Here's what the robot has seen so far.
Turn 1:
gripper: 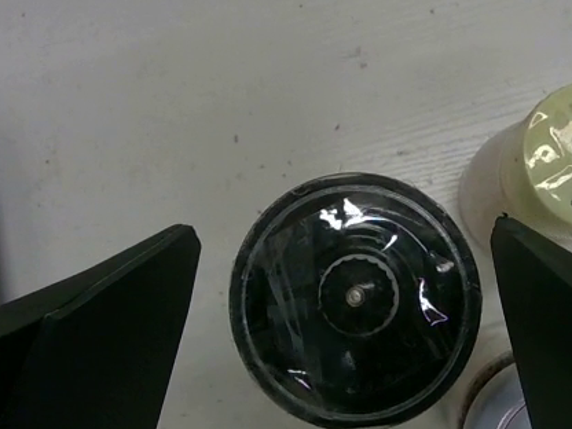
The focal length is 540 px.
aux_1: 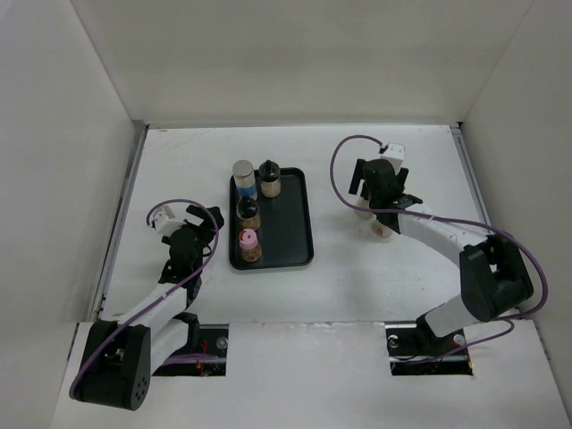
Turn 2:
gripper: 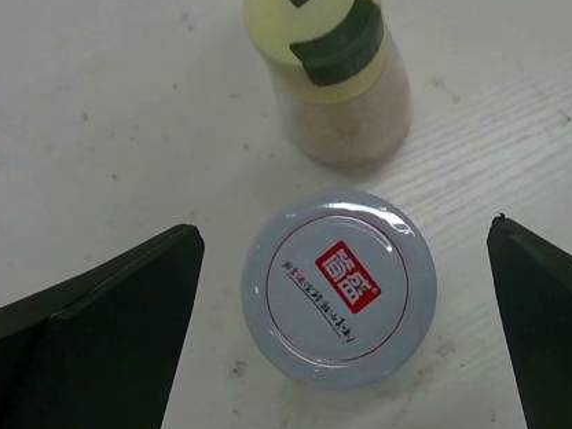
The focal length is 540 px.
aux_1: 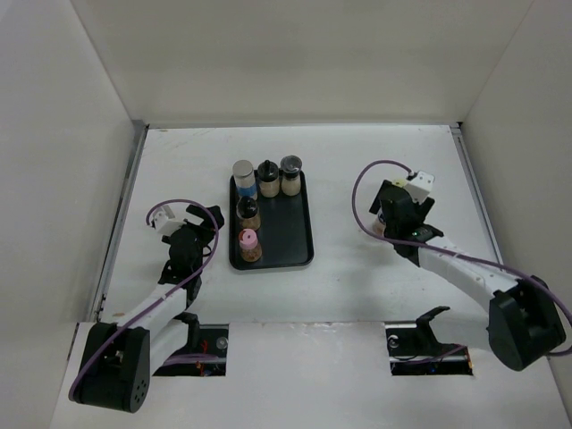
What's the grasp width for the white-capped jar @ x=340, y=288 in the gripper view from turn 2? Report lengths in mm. Approx. 61 millimetres.
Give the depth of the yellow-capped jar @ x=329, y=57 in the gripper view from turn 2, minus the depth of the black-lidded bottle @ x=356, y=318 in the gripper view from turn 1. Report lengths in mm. 43 millimetres.
